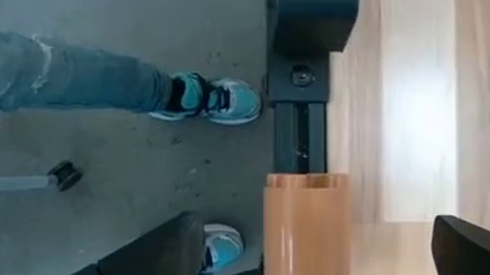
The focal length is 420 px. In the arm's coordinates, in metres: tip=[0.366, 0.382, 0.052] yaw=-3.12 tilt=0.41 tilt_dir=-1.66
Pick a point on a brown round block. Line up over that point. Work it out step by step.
Brown round block: pixel (306, 197)
Going straight down, the gripper lands at: (305, 217)
Error right in the picture ≈ 0.000 m
Error up in the picture ≈ 0.007 m
Picture right, in the arm's axes = (cos(yaw), sin(yaw)) = (cos(-3.12), sin(-3.12)) = (-1.000, -0.022)
Picture up, in the arm's axes = (-sin(yaw), cos(yaw)) = (0.022, -1.000)
Move = error right × picture right + error up × picture up = 0.000 × (-1.000, -0.022) + 0.007 × (0.022, -1.000) = (0.000, -0.007) m
Goal = tip + move = (0.366, 0.382) + (0.000, -0.007) = (0.366, 0.375) m
Distance to move = √(0.000² + (-0.007)²) = 0.007 m
Lined up to begin with (within 0.02 m)? 0.007 < 0.02, so yes
